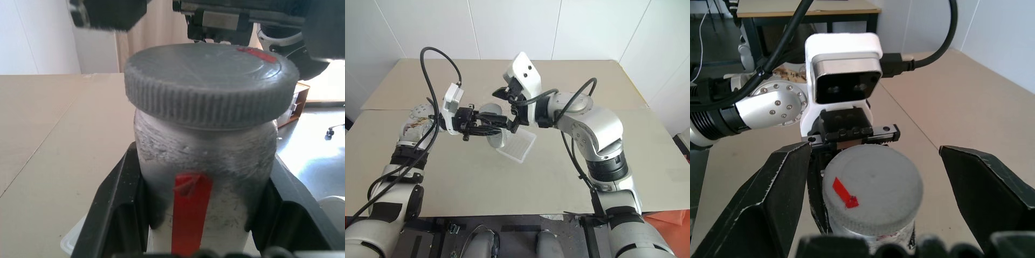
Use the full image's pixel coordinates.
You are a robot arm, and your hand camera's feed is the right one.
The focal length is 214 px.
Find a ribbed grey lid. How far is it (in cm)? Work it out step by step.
Location: (871, 188)
Edge pixels: (823, 199), (922, 199)
Span in the image = 922 − 823 = 99 px
Physical span ≈ 4.5 cm
Distance from the camera = focal length × physical span / span in the image = 214 × 4.5 / 99 = 9.7 cm
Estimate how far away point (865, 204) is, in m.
0.09
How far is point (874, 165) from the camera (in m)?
0.11
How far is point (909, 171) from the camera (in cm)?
10.8
